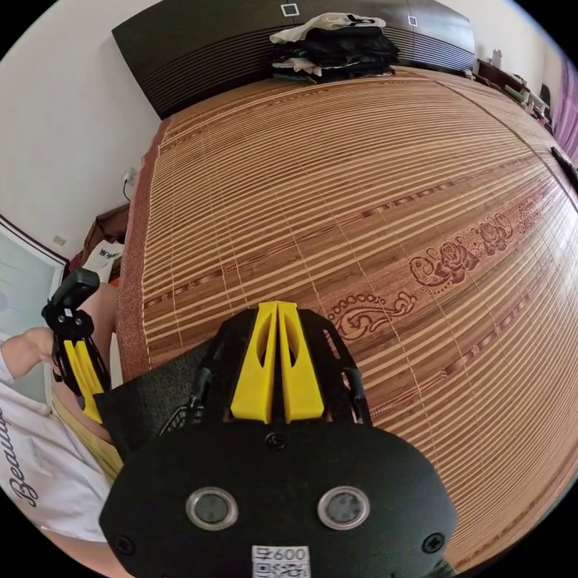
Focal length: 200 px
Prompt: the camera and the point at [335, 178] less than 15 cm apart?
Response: No

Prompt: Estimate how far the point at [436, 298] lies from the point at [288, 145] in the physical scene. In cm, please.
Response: Around 40.3 cm.

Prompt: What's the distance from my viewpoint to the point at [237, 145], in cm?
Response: 39.2 cm.

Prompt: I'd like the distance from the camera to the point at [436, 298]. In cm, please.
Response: I'd estimate 21.8 cm.

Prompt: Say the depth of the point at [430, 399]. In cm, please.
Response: I'd estimate 17.9 cm.

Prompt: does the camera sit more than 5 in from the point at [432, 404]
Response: Yes

